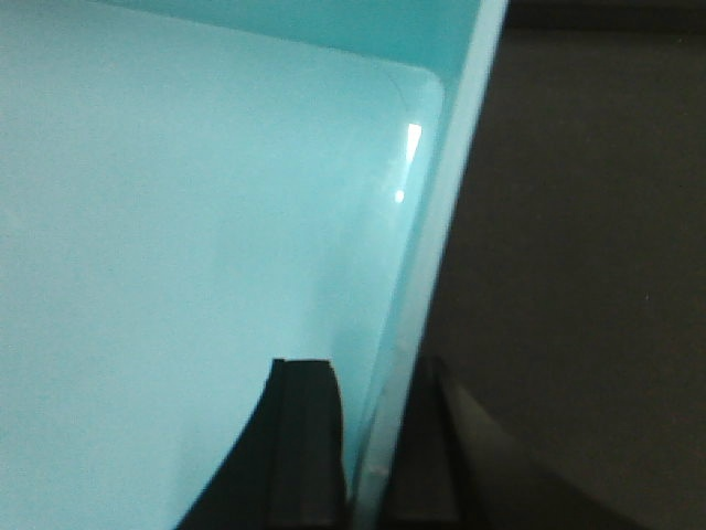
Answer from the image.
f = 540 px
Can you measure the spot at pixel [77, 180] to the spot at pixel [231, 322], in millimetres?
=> Approximately 77 millimetres.
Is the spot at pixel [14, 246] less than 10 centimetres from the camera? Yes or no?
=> No.
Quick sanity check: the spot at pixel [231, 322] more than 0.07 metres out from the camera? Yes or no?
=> Yes.
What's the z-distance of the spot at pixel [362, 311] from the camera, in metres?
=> That's 0.180 metres.
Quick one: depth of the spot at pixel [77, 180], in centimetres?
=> 19.6 centimetres from the camera.
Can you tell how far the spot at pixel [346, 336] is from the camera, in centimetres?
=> 18.0 centimetres.
